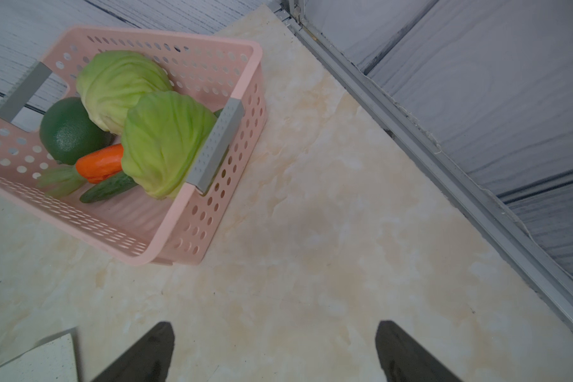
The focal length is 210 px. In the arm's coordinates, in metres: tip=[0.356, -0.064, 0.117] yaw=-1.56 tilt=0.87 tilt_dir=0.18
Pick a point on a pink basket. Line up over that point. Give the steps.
Pink basket: at (145, 229)
Going straight down, the gripper lands at: (298, 306)
Offset right in the image ≈ -0.171 m
Offset up in the image ≈ 0.070 m
Image right, in the arm's axes = (cos(yaw), sin(yaw)) = (cos(-1.56), sin(-1.56)) = (0.011, -1.000)
Image up, in the arm's axes = (-sin(yaw), cos(yaw)) = (1.000, 0.011)
Move = offset right × image right + offset up × image up = -0.171 × (0.011, -1.000) + 0.070 × (1.000, 0.011) = (0.068, 0.172) m
Goal = tip + move = (0.356, -0.064) + (0.068, 0.172) = (0.424, 0.108) m
Distance to move = √(0.068² + 0.172²) = 0.185 m
Lined up before moving (within 0.02 m)? 0.185 ≥ 0.02, so no
